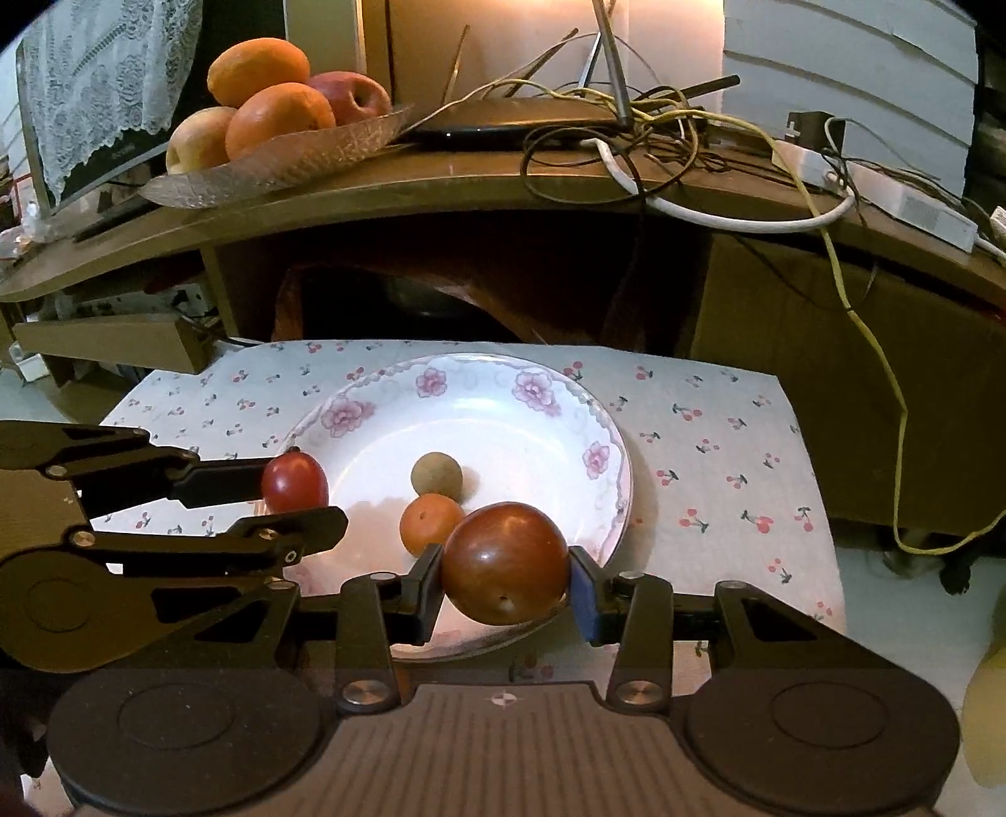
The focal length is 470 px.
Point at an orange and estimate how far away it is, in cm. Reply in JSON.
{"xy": [431, 517], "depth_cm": 19.8}
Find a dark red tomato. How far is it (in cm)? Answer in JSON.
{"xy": [295, 483], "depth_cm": 17.1}
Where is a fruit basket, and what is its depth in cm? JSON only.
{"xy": [291, 160], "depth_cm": 24.4}
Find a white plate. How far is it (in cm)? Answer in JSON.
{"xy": [529, 435], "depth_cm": 25.5}
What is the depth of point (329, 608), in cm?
8.5
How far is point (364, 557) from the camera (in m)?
0.213
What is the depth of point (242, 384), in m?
0.337
